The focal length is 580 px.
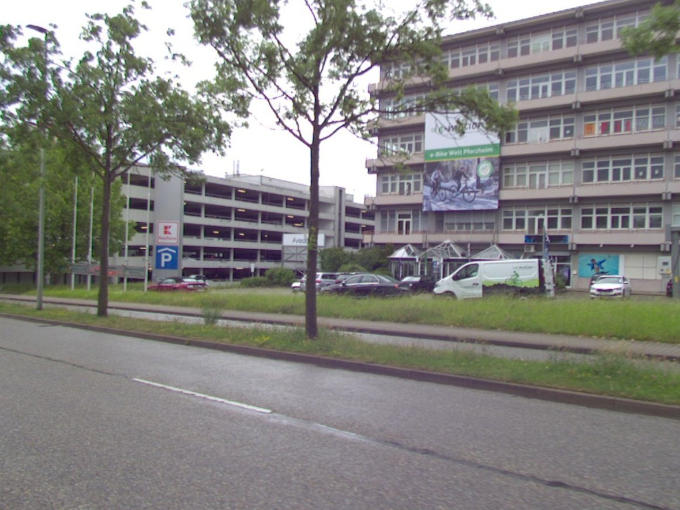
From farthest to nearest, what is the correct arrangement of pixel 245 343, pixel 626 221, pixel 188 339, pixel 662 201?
pixel 626 221, pixel 662 201, pixel 188 339, pixel 245 343

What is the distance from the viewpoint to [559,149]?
178 ft

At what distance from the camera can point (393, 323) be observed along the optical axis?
19.2 metres

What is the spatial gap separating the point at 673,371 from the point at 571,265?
197ft

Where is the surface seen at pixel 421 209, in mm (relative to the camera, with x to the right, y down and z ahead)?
(8983, -4871, 63352)

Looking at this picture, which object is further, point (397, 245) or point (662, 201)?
point (397, 245)

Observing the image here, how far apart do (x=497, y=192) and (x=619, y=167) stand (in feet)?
37.6

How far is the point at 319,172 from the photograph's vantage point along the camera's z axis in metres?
12.2

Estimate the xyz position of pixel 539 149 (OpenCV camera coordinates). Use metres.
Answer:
(19.14, -9.84, 55.26)

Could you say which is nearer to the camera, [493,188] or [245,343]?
[245,343]

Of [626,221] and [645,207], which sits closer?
[645,207]

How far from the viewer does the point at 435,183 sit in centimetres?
6108

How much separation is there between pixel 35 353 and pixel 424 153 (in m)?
54.1

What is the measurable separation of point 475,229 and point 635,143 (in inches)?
650

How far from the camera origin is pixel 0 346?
1275cm

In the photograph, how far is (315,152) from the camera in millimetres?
12084

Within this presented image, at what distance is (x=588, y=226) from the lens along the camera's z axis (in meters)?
63.1

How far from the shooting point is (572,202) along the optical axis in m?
53.2

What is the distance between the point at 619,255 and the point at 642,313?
129 feet

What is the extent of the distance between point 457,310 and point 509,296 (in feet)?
5.98

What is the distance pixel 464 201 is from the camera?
5914 centimetres

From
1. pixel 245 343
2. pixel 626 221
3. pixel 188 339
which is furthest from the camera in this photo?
pixel 626 221

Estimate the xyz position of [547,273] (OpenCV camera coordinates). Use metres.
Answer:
(8.17, 0.73, 22.65)
